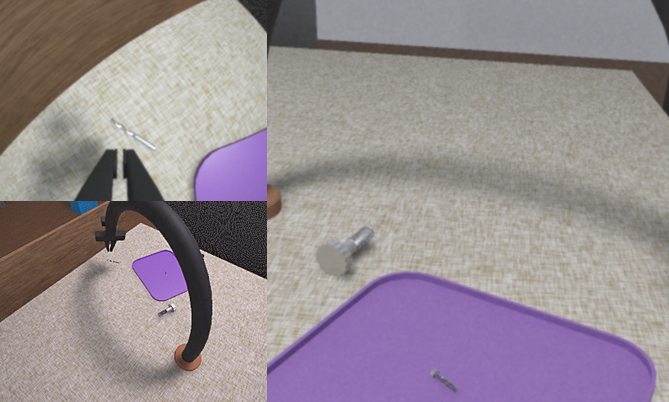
Q: Camera-to-spot at pixel (114,74) range? Give it in millimetres. Roughly is fine. Just the number.
A: 211
Q: how far away is the tray @ (240,192) from the spot at pixel (0,18)
Give it in millimetres. Roughly is fine. Just the number.
A: 477
Q: Can you tell how far the tray @ (240,192) is from the camera? Give it in millimetres. Roughly is fine. Just the number.
A: 169
